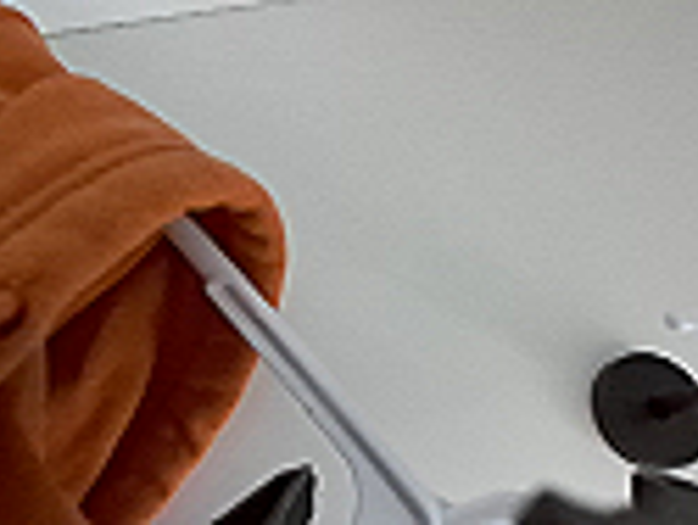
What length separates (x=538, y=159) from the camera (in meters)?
0.235

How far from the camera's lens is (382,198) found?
0.215 metres

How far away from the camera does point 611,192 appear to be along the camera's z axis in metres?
0.233

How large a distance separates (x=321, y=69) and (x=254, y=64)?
0.030m

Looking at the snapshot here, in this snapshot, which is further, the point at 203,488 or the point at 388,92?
the point at 388,92

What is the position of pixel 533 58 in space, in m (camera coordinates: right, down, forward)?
(0.096, -0.106, 0.258)

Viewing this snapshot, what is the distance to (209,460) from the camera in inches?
6.88

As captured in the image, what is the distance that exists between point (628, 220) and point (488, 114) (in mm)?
82

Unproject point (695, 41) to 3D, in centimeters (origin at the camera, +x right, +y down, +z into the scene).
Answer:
(19.8, -12.6, 27.8)

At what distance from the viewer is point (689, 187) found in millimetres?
240

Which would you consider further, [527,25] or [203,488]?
[527,25]

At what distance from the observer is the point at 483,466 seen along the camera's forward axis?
0.583ft

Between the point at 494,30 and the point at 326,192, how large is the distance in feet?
0.441

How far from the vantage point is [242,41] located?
0.236m

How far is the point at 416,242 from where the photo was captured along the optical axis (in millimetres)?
209

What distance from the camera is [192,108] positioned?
221mm

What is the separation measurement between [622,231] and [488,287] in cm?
7.5

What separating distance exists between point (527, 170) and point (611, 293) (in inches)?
2.64

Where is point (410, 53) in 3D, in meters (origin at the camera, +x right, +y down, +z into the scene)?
(0.031, -0.103, 0.247)

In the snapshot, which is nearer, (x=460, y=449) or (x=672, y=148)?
(x=460, y=449)

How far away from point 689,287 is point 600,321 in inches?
1.99
